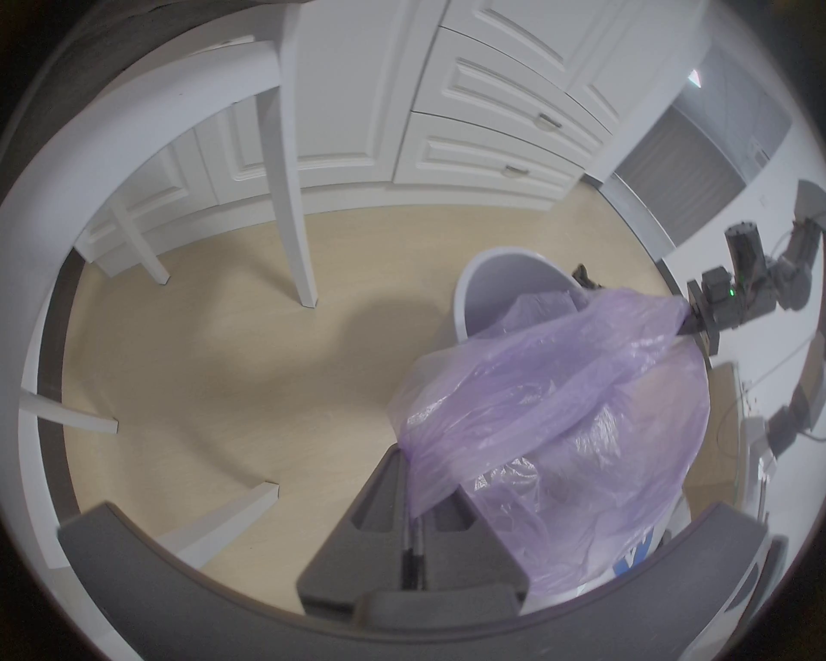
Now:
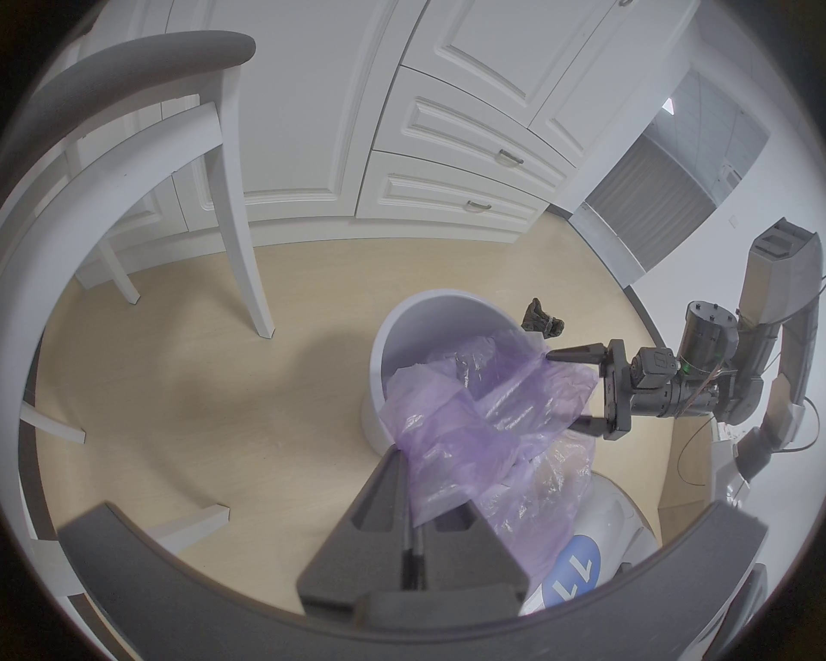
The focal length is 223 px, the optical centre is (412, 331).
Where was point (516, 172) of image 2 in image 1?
[555, 136]
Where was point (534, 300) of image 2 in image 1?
[580, 266]
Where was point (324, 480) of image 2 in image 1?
[376, 451]
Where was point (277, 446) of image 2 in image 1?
[327, 417]
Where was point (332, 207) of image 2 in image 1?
[369, 172]
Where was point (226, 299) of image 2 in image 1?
[263, 270]
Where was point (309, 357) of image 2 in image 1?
[356, 325]
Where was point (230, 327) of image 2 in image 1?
[271, 298]
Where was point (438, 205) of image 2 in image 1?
[476, 170]
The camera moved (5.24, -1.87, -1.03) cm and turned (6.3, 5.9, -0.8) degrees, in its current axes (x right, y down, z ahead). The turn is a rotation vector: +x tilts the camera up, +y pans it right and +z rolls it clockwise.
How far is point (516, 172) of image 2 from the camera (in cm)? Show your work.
Match in image 1: (555, 136)
Lens distortion: too large to triangulate
Depth ≈ 57.4 cm
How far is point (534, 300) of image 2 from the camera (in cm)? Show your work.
Match in image 1: (580, 266)
Lens distortion: too large to triangulate
Depth ≈ 50.6 cm
